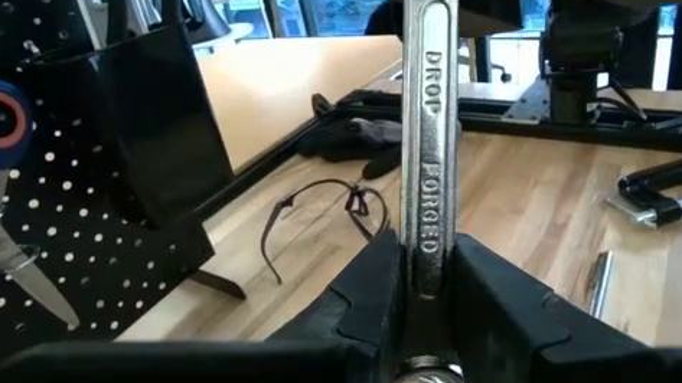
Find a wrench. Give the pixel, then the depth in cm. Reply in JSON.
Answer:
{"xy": [426, 127], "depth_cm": 9.3}

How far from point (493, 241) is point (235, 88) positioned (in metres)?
0.835

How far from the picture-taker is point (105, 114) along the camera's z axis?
0.312 metres

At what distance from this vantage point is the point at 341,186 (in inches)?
24.75

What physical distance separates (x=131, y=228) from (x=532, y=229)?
0.386 metres

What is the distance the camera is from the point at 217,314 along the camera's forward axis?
0.470 m

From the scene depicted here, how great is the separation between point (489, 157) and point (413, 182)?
551 millimetres

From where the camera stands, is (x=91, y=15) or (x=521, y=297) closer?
(x=521, y=297)

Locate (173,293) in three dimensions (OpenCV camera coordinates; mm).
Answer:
(-177, 108, 513)

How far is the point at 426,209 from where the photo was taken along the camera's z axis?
9.4 centimetres

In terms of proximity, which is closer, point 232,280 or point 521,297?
point 521,297

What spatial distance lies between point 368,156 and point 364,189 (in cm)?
13.7

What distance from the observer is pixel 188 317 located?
477mm

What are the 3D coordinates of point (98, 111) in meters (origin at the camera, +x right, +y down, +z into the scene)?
(-0.158, -0.052, 0.312)

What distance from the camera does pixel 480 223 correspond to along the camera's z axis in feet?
1.631

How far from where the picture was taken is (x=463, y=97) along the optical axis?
76.9cm

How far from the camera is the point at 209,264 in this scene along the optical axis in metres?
0.545

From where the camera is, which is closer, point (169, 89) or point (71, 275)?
point (169, 89)
